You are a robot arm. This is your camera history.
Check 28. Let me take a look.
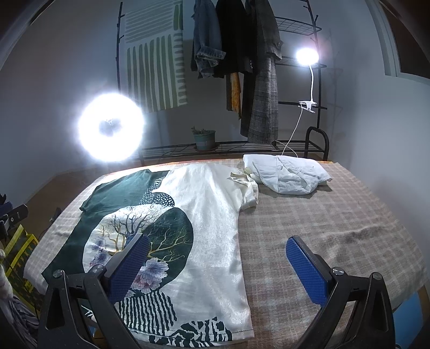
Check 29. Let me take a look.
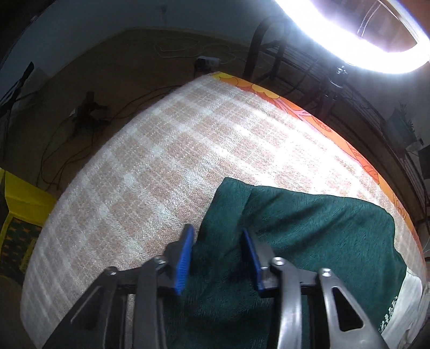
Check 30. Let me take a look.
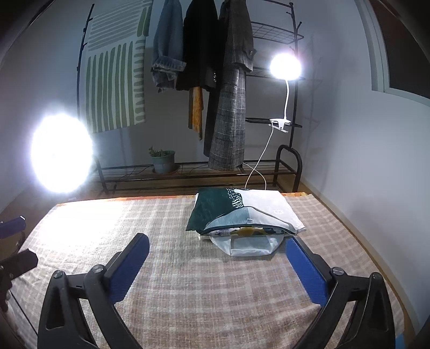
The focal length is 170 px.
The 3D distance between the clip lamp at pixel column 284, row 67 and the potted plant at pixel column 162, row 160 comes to 803 millimeters.
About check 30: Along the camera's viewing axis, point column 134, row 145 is 1348 millimeters out.
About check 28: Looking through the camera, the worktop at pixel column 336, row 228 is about 239 millimeters away.
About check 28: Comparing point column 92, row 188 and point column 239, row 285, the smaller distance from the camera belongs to point column 239, row 285.
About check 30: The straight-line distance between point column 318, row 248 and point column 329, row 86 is 1232 millimeters.
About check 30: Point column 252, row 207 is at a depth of 396 millimeters.
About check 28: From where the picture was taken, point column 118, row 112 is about 572 millimeters away.
